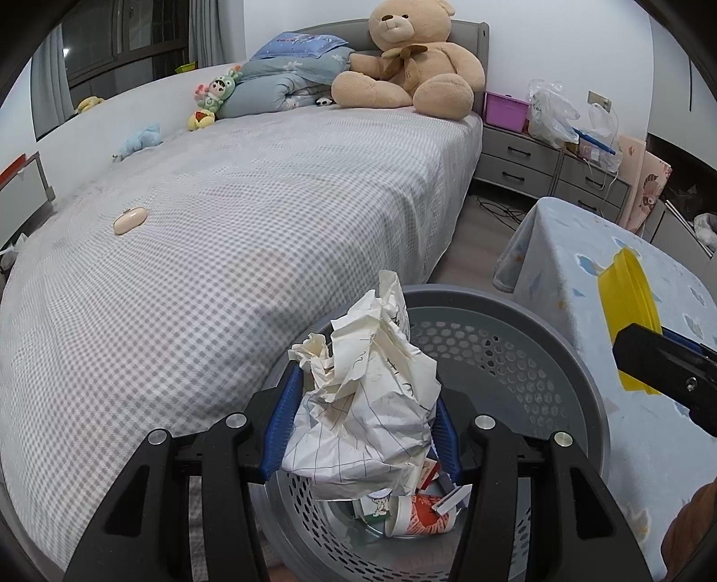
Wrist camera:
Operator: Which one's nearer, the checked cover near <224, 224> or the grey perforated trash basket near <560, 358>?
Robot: the grey perforated trash basket
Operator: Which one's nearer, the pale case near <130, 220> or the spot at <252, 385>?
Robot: the spot at <252, 385>
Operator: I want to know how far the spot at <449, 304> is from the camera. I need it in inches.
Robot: 9.4 in
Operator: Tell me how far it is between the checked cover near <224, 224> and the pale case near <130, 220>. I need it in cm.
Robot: 17.2 cm
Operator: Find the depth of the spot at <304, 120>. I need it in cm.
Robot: 65.8 cm
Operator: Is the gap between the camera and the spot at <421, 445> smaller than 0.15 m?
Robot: yes
